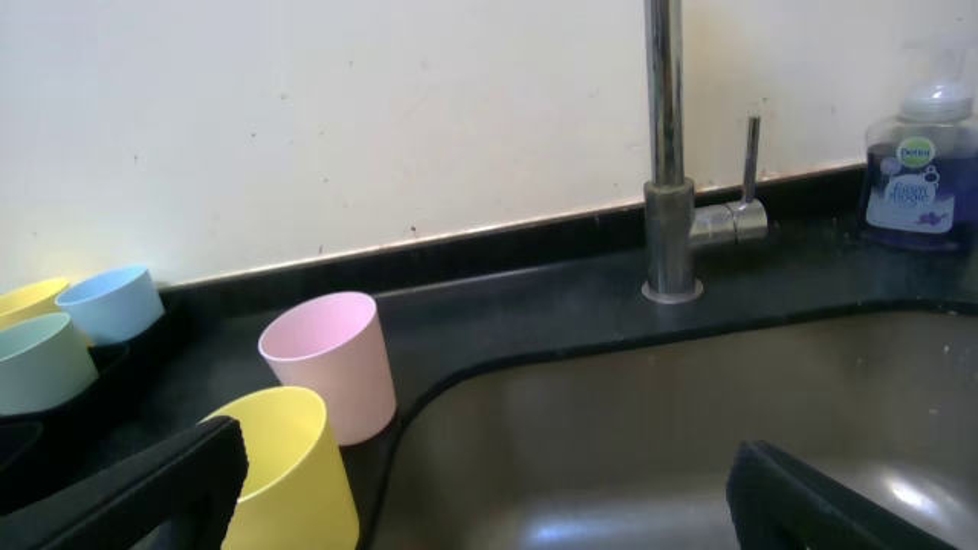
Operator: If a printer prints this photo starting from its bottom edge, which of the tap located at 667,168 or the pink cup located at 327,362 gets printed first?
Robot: the pink cup
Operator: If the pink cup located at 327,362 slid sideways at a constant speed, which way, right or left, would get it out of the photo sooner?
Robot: left
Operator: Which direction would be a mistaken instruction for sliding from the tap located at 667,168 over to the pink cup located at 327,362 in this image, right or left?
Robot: right
